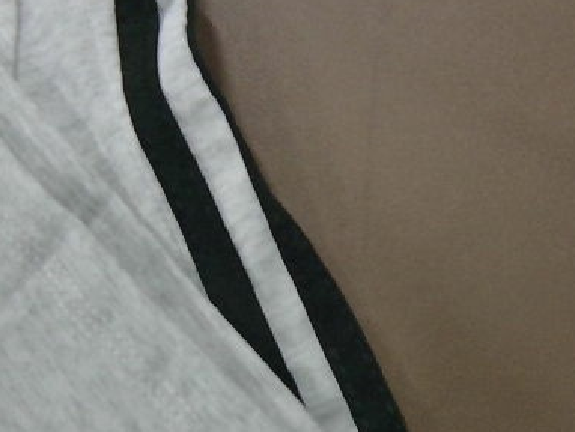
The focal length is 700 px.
Query: Depth of the spot at pixel (267, 38) from the viewer?
Result: 17.7 cm
Query: Depth reading at the spot at pixel (447, 121)?
Result: 16.5 cm
Query: Tell me how far into the scene the spot at pixel (393, 405) sits, measured from the camera.
Result: 15.9 cm
Query: Need depth of the spot at pixel (571, 206) from the camera.
Result: 15.7 cm
Query: If I'm looking through this camera, how far away is the spot at pixel (413, 357)?
Result: 16.0 cm
Query: How far does the spot at pixel (438, 163) lie from the point of view of this shot?
Result: 16.5 cm
Query: What depth would a depth sensor at the camera report for the spot at pixel (399, 331)?
Result: 16.2 cm
